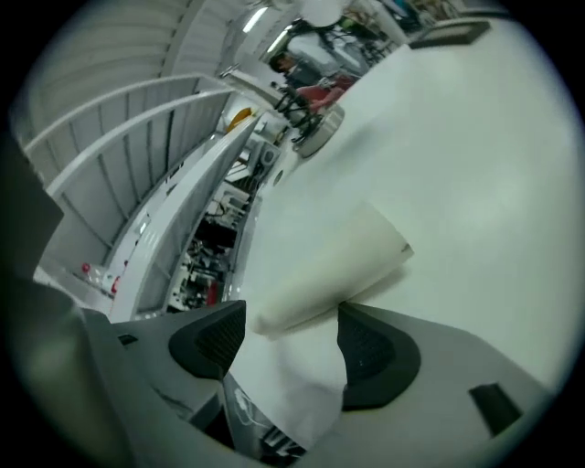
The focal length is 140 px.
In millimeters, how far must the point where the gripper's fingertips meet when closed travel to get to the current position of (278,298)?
7

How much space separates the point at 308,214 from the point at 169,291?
0.842m

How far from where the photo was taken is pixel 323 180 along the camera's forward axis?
19.1 centimetres

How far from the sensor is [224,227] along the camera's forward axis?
6.983 feet

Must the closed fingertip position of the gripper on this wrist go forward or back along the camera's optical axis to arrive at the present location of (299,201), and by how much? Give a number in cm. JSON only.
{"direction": "forward", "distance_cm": 12.1}

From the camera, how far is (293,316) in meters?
0.105

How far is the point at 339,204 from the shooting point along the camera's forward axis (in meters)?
0.147

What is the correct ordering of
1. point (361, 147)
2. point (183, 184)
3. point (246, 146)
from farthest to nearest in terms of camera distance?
point (246, 146) > point (183, 184) > point (361, 147)

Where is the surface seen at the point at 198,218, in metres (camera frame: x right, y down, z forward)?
(-0.625, -0.105, 0.803)

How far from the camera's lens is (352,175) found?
0.476 ft

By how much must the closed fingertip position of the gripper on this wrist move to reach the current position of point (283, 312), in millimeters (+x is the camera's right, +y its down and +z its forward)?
(-1, 13, 0)

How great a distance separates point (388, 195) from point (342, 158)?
0.101m

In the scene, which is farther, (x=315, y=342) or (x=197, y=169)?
(x=197, y=169)

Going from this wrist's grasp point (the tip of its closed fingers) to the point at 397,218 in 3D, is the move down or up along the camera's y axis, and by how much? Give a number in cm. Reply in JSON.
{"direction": "up", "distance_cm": 6.4}

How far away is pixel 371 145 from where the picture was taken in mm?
132

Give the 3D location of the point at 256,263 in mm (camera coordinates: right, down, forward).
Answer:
(-77, 62, 276)

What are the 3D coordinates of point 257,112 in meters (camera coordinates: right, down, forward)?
(-0.284, -0.947, 0.856)

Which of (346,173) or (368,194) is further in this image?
(346,173)

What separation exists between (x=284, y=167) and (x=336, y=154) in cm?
22.5

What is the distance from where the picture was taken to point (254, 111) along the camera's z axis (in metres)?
0.843

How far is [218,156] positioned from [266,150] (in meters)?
0.832

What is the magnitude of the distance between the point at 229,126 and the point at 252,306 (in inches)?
48.31

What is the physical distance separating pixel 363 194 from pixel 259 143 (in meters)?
1.328

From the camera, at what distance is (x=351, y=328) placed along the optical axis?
0.210 ft

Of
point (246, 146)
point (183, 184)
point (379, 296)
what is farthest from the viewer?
point (246, 146)

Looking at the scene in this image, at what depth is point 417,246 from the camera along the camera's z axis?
71 mm

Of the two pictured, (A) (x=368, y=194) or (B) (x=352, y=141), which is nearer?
(A) (x=368, y=194)
